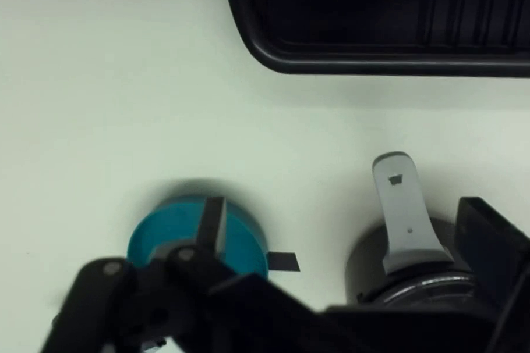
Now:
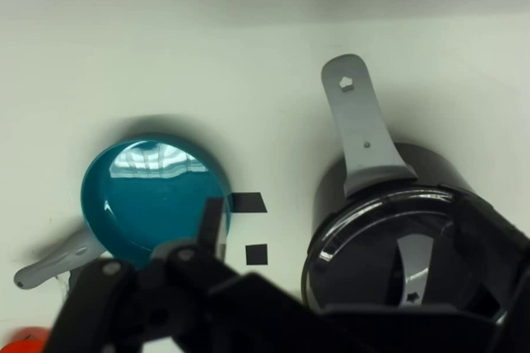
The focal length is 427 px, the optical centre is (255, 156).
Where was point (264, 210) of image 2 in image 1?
[297, 269]
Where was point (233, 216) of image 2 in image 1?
[269, 272]
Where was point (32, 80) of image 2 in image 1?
[89, 141]
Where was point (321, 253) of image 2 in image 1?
hidden
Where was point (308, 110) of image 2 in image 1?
[346, 183]
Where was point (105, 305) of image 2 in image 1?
on the gripper
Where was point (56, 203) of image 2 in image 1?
[99, 253]
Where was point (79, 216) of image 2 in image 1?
hidden
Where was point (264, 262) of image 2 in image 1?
hidden
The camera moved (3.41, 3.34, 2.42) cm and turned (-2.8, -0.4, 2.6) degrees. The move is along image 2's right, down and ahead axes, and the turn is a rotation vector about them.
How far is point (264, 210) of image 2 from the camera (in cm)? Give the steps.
Same point in image 1: (297, 269)
Lens distortion: small
Without the rotation = (297, 269) rotated by (2.8, 0.4, -2.6) degrees = (304, 245)
Disparity in x = 304 - 264 = 40 px
Pixels from centre = 304 - 255 = 49 px
Depth = (focal length * move right - pixels from centre * move ahead) / disparity = (427 * 3.41 - 49 * 2.42) / 40 = (1456.07 - 118.58) / 40 = 1337.49 / 40 = 33.4 cm
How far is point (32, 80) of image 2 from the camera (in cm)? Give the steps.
Same point in image 1: (89, 141)
Lens distortion: small
Without the rotation = (89, 141) rotated by (2.8, 0.4, -2.6) degrees = (91, 128)
Disparity in x = 91 - 32 = 59 px
Pixels from centre = 91 - 255 = -164 px
Depth = (focal length * move right - pixels from centre * move ahead) / disparity = (427 * 3.41 - (-164) * 2.42) / 59 = (1456.07 - (-396.88)) / 59 = 1852.95 / 59 = 31.4 cm
